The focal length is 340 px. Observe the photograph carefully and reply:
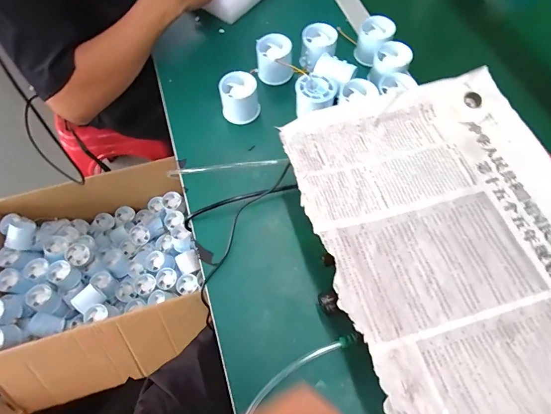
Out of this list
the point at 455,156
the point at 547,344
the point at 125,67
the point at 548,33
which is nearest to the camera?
the point at 547,344

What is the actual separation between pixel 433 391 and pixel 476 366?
45 mm

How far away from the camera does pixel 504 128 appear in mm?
389

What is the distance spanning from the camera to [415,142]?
15.35 inches

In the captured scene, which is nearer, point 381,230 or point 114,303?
point 381,230

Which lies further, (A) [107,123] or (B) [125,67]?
(A) [107,123]

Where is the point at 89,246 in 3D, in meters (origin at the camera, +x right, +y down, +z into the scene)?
(-0.483, 0.102, 0.888)

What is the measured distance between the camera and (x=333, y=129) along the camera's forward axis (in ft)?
1.286

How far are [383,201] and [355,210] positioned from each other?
0.107 feet

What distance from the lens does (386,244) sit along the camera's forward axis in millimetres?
334

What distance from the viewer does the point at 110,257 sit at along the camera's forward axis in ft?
2.972

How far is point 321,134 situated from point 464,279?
207mm

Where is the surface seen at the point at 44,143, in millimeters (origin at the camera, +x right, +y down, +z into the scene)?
(-550, -151, 811)

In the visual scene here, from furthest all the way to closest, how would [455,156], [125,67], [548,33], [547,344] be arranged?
[548,33], [125,67], [455,156], [547,344]

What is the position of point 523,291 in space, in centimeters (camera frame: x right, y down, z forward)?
(22.6, 7.7, 31.0)

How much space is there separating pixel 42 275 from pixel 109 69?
557mm

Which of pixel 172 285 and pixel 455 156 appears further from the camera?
pixel 172 285

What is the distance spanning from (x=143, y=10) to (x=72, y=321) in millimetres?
663

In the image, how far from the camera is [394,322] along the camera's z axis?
0.973 feet

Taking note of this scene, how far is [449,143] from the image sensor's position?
387 mm

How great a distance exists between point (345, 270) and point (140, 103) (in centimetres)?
63.1

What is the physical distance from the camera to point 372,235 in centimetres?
33.7

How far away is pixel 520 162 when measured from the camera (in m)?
0.375
